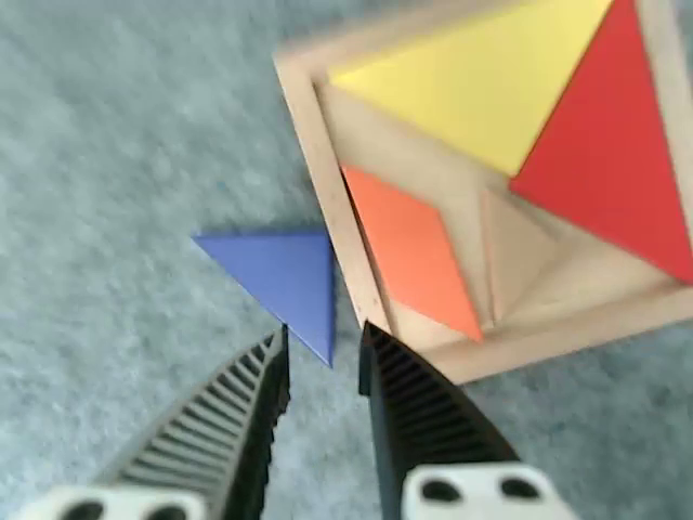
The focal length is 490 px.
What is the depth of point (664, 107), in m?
0.154
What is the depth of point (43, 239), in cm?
18.1
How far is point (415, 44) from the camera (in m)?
0.153
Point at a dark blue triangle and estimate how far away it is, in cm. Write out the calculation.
Pixel: (284, 284)
Opposite edges: (260, 304), (327, 231)
Apparent size = √((327 − 260)² + (304 − 231)²) = 99 px
Actual size ≈ 3.6 cm
Depth = focal length × actual size ÷ apparent size = 490 × 3.6 ÷ 99 = 17.8 cm
